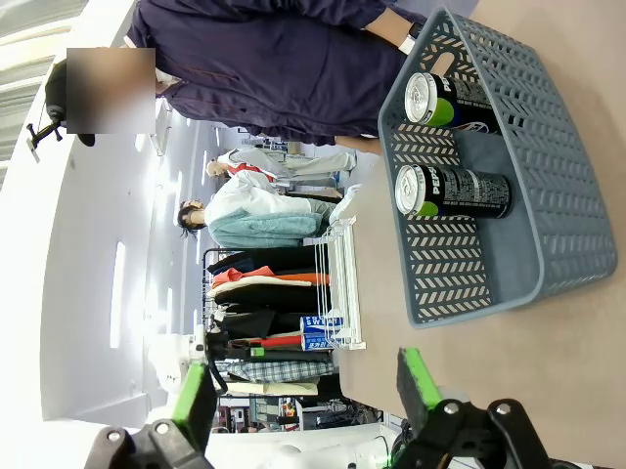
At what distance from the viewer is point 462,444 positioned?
0.282ft

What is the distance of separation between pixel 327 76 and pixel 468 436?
2.552ft

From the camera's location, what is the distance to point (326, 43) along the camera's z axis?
69.0 cm

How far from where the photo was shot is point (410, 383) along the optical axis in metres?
0.12

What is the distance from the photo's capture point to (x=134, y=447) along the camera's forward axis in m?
0.08

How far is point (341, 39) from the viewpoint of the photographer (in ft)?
2.26

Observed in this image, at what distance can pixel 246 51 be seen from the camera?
69.3cm

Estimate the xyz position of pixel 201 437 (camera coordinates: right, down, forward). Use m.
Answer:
(-0.035, 0.062, 0.101)

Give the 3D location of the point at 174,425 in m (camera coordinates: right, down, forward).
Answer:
(-0.037, 0.050, 0.087)

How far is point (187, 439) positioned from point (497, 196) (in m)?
0.43

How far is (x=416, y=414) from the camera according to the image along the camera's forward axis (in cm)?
10.7

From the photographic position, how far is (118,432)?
7.9cm

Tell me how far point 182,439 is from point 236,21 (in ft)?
2.63

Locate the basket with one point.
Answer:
[548,166]

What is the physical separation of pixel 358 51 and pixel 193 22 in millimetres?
369
